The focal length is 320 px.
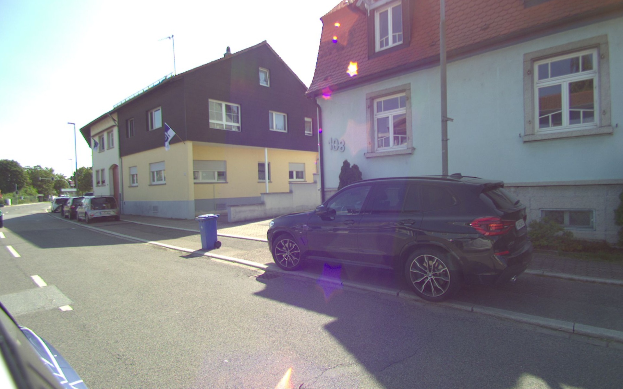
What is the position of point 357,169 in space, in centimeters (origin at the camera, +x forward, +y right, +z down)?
(987, 154, -73)

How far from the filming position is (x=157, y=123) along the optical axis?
21463 millimetres

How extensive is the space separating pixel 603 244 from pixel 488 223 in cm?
449

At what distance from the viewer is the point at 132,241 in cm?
1136

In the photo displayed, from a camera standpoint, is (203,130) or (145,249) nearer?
(145,249)

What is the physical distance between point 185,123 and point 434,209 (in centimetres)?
1568

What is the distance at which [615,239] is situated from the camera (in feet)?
20.8

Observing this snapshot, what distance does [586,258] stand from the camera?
232 inches

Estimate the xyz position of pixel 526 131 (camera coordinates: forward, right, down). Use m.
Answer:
(7.27, 4.94, -1.35)

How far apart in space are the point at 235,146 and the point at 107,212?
799 centimetres

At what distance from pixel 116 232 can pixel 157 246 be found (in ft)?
17.2

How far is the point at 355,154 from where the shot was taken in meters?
10.3

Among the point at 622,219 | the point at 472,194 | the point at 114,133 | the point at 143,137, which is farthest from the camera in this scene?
the point at 114,133

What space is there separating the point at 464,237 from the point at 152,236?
11162 mm

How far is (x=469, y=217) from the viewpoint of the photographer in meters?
3.96

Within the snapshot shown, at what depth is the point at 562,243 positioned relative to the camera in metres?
6.94

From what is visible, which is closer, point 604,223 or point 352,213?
point 352,213

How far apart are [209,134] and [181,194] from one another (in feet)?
11.8

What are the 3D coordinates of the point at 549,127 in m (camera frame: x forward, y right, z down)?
(7.17, 5.37, -1.41)

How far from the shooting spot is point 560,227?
670 cm

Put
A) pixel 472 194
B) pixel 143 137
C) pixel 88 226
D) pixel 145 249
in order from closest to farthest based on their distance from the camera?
pixel 472 194 < pixel 145 249 < pixel 88 226 < pixel 143 137

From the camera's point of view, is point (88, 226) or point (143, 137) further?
point (143, 137)

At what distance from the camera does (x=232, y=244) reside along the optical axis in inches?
378
